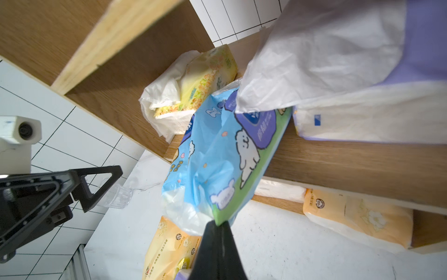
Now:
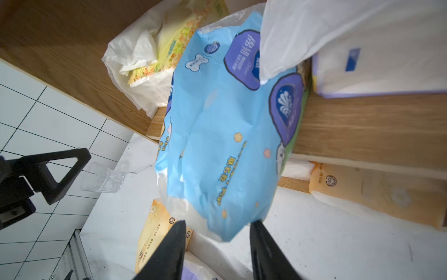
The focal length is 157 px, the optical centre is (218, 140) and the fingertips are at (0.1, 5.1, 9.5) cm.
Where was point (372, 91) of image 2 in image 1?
[334, 138]
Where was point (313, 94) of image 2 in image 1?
[297, 136]
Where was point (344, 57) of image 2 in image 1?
[311, 118]
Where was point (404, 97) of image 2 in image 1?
[356, 144]
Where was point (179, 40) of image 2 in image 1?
[199, 88]
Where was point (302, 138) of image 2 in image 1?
[289, 168]
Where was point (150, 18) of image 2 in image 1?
[176, 69]
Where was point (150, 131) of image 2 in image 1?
[168, 154]
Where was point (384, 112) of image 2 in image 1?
[344, 153]
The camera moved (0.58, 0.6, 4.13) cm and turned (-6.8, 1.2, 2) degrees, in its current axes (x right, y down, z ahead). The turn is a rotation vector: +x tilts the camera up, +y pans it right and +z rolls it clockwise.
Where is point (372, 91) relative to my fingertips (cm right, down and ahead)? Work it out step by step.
In image 1: (334, 138)
Lens distortion: small
Corrected for the turn = (334, 138) rotated by (6.8, -1.2, -2) degrees = (330, 115)
Parallax in x = 330 - 372 = -42 px
Pixels from centre = 330 - 218 = 112 px
Depth = (focal length * move right - pixels from centre * move ahead) / parallax = (157 * 0.58 - 112 * 4.13) / (-42) = (91.06 - 462.56) / (-42) = -371.5 / (-42) = 8.8 cm
Right of the camera ≈ 8.6 cm
Down from the camera ≈ -2.6 cm
Offset = (right, down, depth) - fingertips = (8.6, -2.6, 8.8) - (0.1, 5.1, 9.5) = (8.5, -7.7, -0.7) cm
Between the fingers? no
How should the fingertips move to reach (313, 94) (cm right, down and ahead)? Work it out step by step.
In image 1: (297, 136)
Lens distortion: small, but non-square pixels can throw off triangulation
Estimated depth ≈ 11.6 cm
Right of the camera ≈ 7.0 cm
Down from the camera ≈ -3.2 cm
Offset = (right, down, depth) - fingertips = (7.0, -3.2, 11.6) - (0.1, 5.1, 9.5) = (6.9, -8.3, 2.1) cm
Between the fingers? no
